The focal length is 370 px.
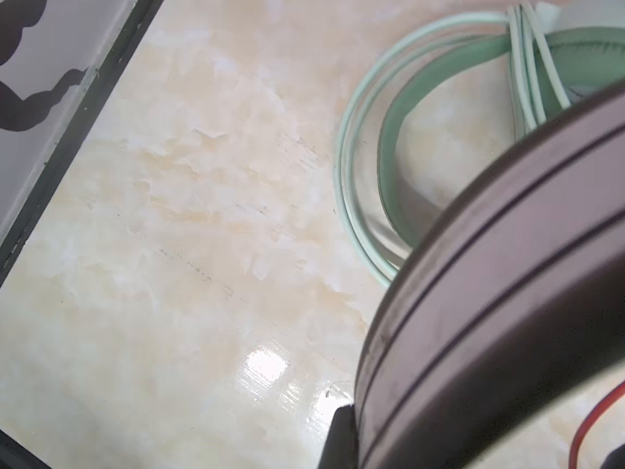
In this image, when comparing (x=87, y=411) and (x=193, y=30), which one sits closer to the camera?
(x=193, y=30)

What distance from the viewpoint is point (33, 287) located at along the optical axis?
325 mm

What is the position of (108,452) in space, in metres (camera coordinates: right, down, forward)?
(-0.153, 0.156, 0.316)

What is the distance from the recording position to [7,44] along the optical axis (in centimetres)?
30.5

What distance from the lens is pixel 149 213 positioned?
30.5 centimetres

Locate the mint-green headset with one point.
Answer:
(393, 145)

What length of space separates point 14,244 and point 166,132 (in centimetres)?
18.9

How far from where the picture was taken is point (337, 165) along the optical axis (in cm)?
26.8

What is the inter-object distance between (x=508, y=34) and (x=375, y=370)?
21.3 cm

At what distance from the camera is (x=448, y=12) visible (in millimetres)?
257

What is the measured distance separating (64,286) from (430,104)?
313mm

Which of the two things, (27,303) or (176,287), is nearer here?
(176,287)

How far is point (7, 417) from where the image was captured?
0.331 m

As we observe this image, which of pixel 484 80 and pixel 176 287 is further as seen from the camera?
pixel 176 287

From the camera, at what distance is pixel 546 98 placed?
0.174m

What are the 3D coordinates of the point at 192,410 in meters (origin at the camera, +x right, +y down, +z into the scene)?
(-0.089, 0.125, 0.302)

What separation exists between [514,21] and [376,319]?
194mm

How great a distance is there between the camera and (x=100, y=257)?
0.314 m
